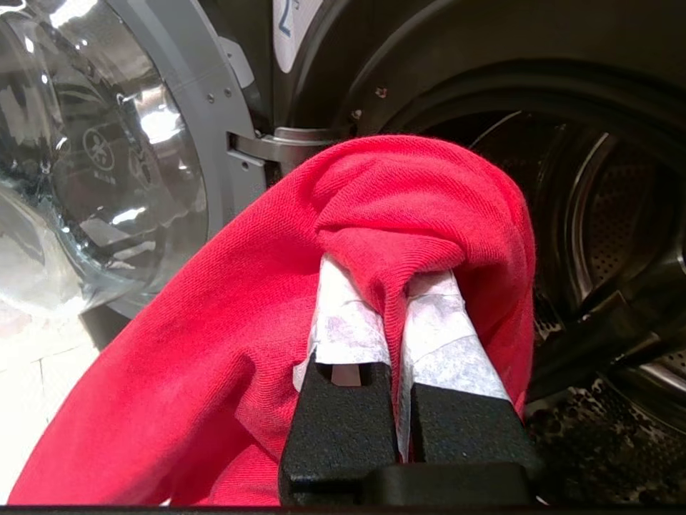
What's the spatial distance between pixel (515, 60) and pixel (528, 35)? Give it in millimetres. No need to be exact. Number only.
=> 18
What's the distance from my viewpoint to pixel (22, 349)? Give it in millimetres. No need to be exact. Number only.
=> 1025
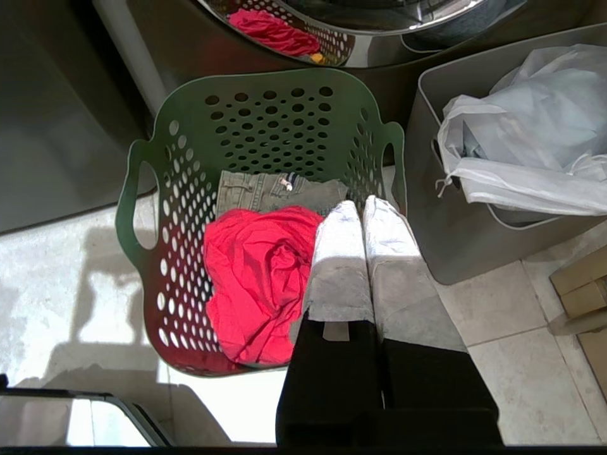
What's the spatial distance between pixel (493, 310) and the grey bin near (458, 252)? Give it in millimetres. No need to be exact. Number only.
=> 199
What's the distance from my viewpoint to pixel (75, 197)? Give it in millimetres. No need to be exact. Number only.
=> 772
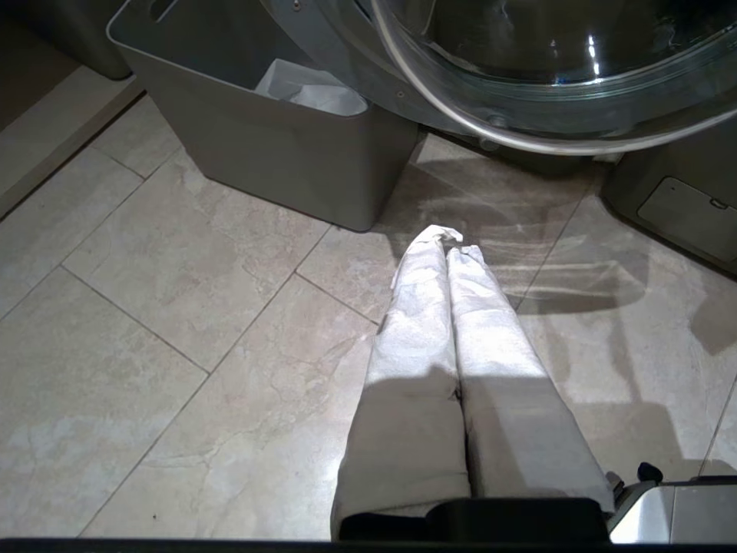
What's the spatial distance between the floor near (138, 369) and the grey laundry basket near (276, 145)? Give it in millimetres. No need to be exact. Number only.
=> 404
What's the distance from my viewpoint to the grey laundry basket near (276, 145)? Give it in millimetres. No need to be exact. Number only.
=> 709
